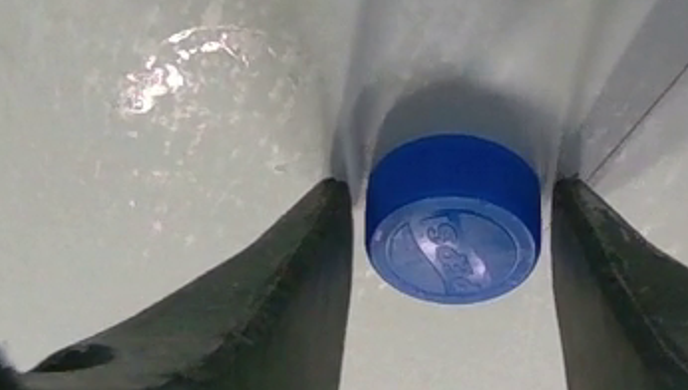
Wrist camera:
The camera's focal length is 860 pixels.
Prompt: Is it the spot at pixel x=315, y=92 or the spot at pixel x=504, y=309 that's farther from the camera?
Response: The spot at pixel x=504, y=309

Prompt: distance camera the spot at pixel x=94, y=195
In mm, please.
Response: 161 mm

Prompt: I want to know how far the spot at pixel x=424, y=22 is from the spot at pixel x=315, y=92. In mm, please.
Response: 22 mm

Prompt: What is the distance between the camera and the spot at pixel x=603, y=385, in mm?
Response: 88 mm

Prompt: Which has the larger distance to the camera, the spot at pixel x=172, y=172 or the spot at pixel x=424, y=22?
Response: The spot at pixel x=172, y=172

